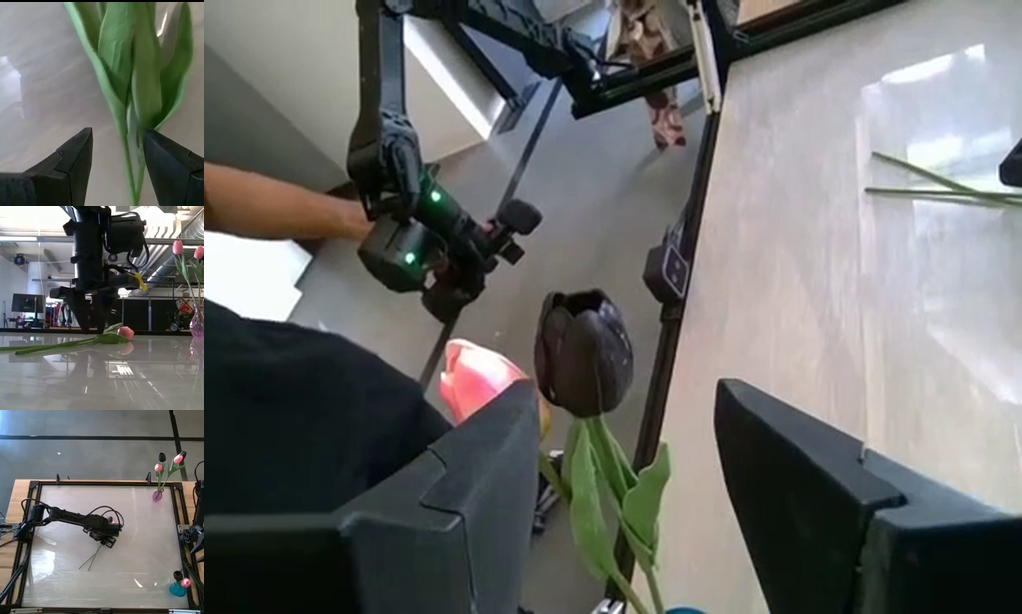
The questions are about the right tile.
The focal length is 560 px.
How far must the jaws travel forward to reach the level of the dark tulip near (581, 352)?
6.9cm
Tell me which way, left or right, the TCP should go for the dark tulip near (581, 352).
left
